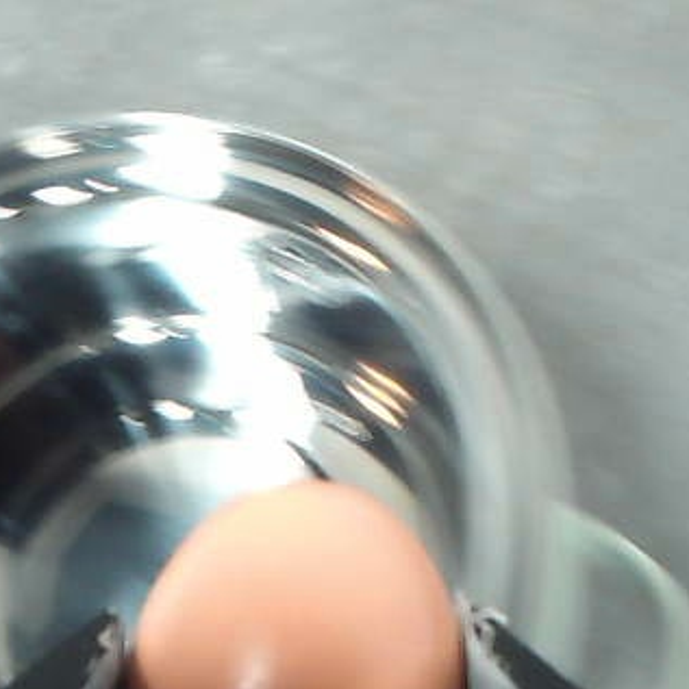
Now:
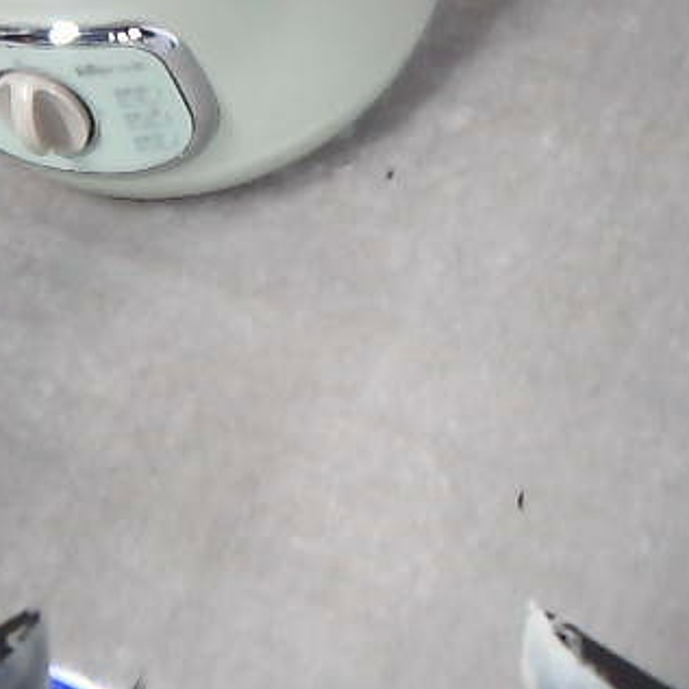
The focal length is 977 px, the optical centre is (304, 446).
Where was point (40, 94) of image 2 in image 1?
out of view
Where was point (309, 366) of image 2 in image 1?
out of view
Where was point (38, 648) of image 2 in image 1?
on the gripper
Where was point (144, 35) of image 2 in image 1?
out of view
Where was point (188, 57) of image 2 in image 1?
out of view
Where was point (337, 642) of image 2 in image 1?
out of view
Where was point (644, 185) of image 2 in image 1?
out of view
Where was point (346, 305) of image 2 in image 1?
out of view
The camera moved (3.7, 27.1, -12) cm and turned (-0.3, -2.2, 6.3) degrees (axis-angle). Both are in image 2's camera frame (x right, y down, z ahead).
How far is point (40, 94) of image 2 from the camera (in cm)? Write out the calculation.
Same point in image 1: out of view, so can't triangulate
Depth by eye ≈ 35.6 cm
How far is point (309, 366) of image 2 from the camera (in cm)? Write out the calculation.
Same point in image 1: out of view, so can't triangulate
Depth by eye ≈ 40.7 cm
